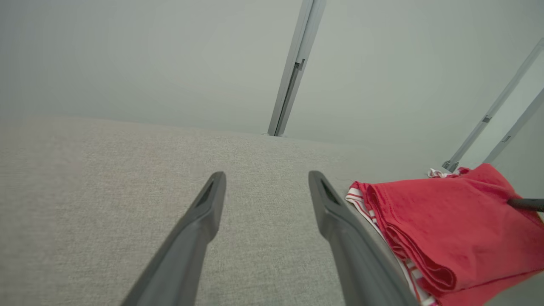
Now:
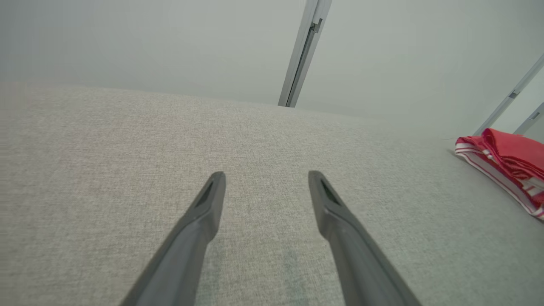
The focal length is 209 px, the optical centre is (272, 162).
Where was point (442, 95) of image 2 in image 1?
[419, 121]
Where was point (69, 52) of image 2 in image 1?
[82, 86]
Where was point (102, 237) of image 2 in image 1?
[122, 240]
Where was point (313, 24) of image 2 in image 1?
[296, 63]
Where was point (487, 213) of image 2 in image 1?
hidden
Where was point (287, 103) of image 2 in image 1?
[276, 130]
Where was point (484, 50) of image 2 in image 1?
[453, 81]
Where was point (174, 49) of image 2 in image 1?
[175, 85]
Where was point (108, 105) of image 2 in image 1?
[121, 138]
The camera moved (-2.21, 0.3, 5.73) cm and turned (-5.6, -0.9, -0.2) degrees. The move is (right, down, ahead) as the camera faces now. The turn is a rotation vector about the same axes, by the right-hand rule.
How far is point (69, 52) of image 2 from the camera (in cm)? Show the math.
Match in image 1: (82, 86)
Lens distortion: too large to triangulate
Depth ≈ 45.3 cm
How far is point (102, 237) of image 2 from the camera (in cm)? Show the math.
Match in image 1: (122, 240)
Lens distortion: too large to triangulate
Depth ≈ 11.9 cm
